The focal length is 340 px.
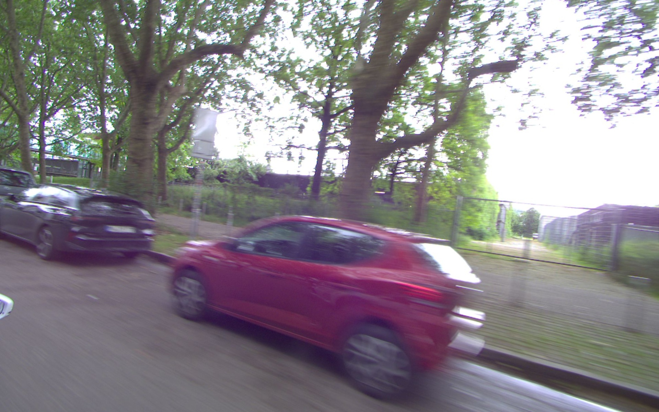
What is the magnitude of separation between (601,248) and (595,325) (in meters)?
12.2

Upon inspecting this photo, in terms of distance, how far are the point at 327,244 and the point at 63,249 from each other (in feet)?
17.1

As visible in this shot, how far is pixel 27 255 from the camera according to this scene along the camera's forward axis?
6619 mm

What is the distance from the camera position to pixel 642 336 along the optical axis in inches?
224

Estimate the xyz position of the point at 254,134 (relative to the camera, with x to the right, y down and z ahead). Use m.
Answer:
(-6.67, -6.80, 29.44)

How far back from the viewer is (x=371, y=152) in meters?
6.85

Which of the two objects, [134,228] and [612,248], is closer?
[134,228]

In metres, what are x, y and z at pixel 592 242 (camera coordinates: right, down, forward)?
(13.03, 1.30, 16.88)

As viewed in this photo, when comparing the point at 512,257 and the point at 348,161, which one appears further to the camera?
the point at 512,257

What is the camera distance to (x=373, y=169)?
275 inches

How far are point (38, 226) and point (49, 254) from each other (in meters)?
0.82

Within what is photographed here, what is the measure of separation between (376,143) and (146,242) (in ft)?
17.2

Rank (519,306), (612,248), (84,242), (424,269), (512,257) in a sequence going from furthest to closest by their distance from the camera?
1. (512,257)
2. (612,248)
3. (519,306)
4. (84,242)
5. (424,269)

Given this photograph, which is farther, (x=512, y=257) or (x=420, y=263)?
(x=512, y=257)

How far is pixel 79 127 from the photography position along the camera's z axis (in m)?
38.7

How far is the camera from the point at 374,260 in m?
3.29

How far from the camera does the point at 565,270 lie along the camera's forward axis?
14.0m

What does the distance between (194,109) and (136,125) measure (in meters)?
3.97

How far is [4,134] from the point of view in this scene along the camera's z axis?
42547 millimetres

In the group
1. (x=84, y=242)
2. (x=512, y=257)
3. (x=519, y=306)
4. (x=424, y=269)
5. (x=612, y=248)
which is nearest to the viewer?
(x=424, y=269)

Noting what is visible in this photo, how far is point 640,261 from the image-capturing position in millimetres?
12342

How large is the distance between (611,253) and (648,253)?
66.0 inches

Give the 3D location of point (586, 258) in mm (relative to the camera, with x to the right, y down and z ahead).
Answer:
(12993, 2100, 17199)
